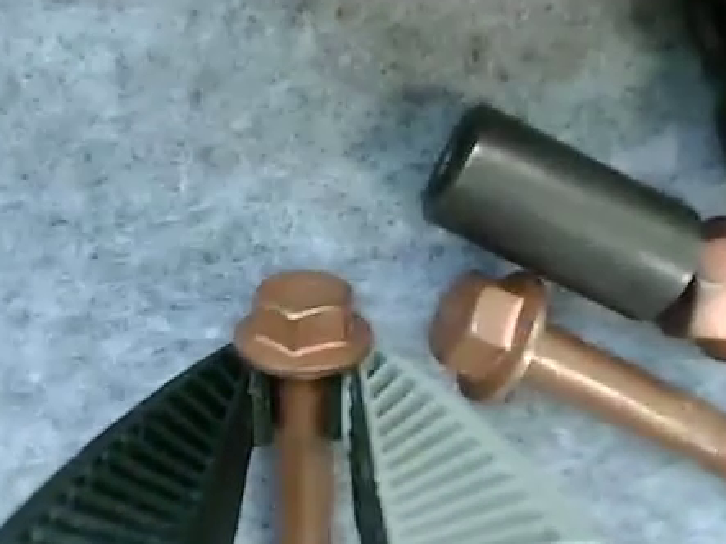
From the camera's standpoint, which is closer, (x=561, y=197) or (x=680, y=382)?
(x=561, y=197)

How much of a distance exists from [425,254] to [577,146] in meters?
0.027

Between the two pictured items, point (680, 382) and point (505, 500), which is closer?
point (505, 500)

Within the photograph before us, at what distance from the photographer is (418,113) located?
0.350 ft

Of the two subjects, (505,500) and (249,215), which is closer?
(505,500)

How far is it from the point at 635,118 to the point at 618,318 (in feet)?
0.101

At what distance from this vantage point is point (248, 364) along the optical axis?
10.9cm

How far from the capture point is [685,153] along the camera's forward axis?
0.358ft

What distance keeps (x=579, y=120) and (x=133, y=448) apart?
0.076 meters

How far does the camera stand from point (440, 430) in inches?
3.92

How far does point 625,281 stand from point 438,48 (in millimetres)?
41

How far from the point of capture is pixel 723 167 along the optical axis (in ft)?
0.361

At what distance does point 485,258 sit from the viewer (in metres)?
0.114

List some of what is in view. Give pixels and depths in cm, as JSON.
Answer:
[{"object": "bolt", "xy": [302, 330], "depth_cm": 10.7}]

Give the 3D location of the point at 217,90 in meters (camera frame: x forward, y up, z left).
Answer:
(0.105, 0.026, 0.021)

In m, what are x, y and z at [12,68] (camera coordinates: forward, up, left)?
(0.104, 0.030, 0.051)

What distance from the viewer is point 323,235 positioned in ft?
0.369

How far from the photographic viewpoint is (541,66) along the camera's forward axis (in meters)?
0.105
